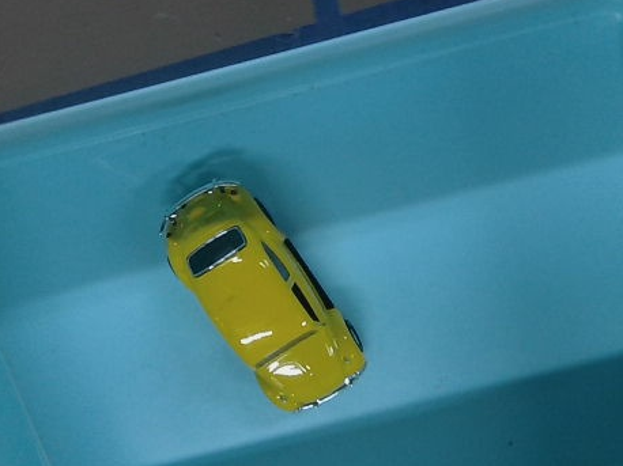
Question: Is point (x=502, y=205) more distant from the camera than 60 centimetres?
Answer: No.

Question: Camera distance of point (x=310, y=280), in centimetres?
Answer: 26 centimetres.

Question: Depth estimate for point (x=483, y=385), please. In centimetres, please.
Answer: 29 centimetres.

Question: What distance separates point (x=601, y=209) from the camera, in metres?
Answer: 0.27 metres.

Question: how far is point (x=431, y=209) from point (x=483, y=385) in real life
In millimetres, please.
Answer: 90 millimetres.

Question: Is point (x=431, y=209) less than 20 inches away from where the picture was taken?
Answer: Yes.

